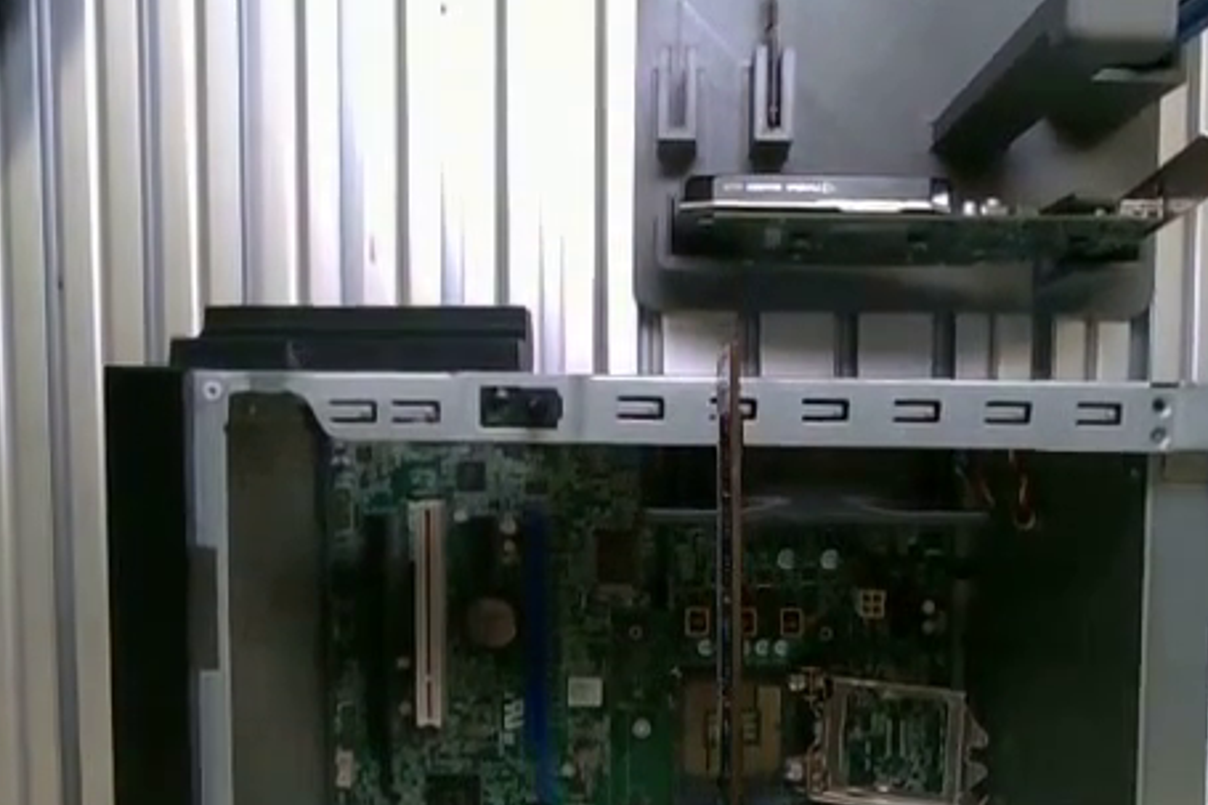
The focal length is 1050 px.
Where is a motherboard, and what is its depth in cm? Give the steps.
Position in the image: (527, 625)
Endpoints: (331, 700), (958, 695)
Apparent size = √((958 - 331)² + (700 - 695)²) = 627 px
Actual size ≈ 24.0 cm
Depth = focal length · actual size / apparent size = 1050 · 24.0 / 627 = 40.2 cm
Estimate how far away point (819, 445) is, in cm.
25.1
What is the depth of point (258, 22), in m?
0.407
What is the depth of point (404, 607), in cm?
40.4
